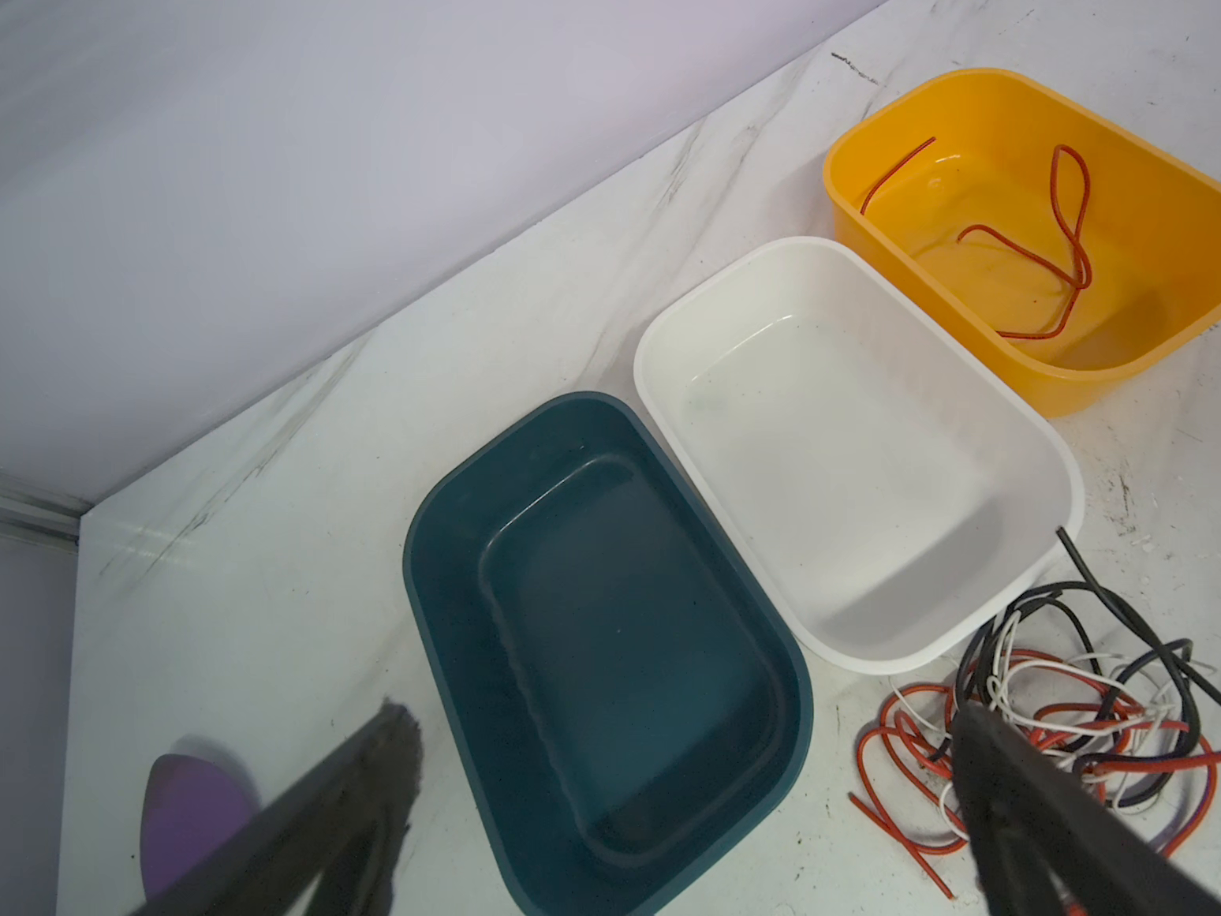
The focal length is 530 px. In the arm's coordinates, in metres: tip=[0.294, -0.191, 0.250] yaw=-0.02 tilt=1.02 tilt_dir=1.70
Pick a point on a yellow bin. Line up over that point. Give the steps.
Yellow bin: at (1180, 247)
Spot straight below the gripper: (778, 761)
Offset right in the picture ≈ 0.274 m
Offset up in the picture ≈ 0.257 m
Picture right, in the arm's axes = (cos(yaw), sin(yaw)) = (cos(-0.02), sin(-0.02)) = (1.000, -0.020)
Picture up, in the arm's axes = (-sin(yaw), cos(yaw)) = (0.020, 1.000)
Move = offset right × picture right + offset up × picture up = 0.274 × (1.000, -0.020) + 0.257 × (0.020, 1.000) = (0.279, 0.252) m
New position = tip + move = (0.294, -0.191) + (0.279, 0.252) = (0.573, 0.061) m
Distance to move = √(0.279² + 0.252²) = 0.376 m
Lined up before the move (within 0.02 m)? 0.376 ≥ 0.02, so no
